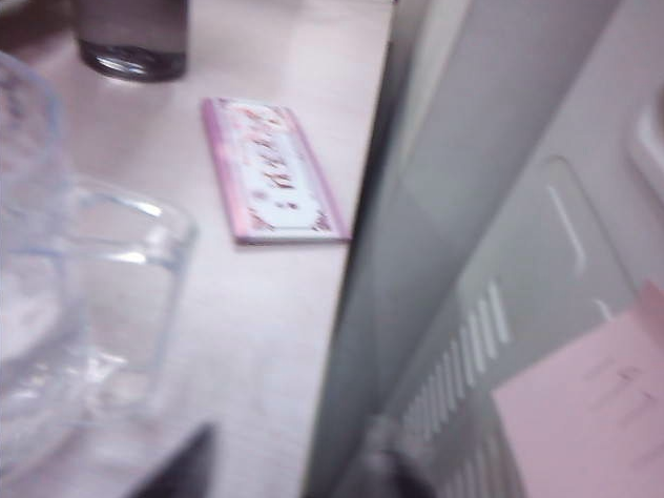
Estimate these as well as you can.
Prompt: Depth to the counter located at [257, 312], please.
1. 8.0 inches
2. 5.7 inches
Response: 1.

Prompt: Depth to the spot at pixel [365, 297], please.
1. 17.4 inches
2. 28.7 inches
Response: 1.

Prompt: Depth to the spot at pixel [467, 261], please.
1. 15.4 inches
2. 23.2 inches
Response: 1.

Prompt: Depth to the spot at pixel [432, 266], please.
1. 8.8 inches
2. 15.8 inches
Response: 2.

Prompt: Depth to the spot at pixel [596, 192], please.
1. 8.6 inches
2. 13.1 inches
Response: 1.

